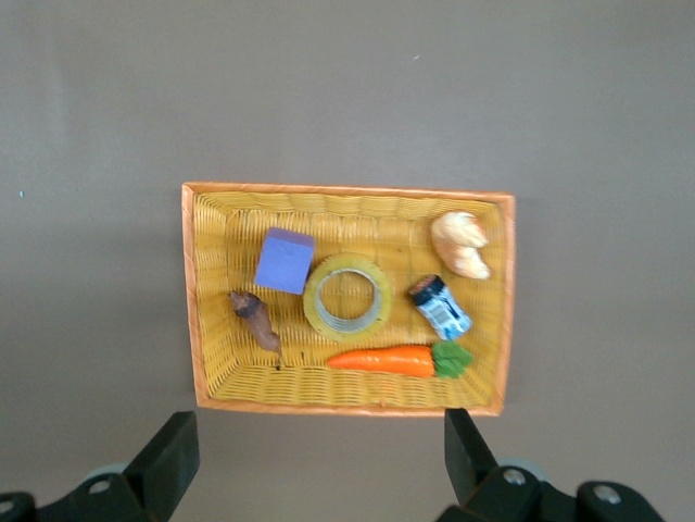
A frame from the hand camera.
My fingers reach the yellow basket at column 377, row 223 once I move 5 cm right, 7 cm up and 40 cm forward.
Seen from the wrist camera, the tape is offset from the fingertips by 1 cm right.
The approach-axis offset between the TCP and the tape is 37 cm.
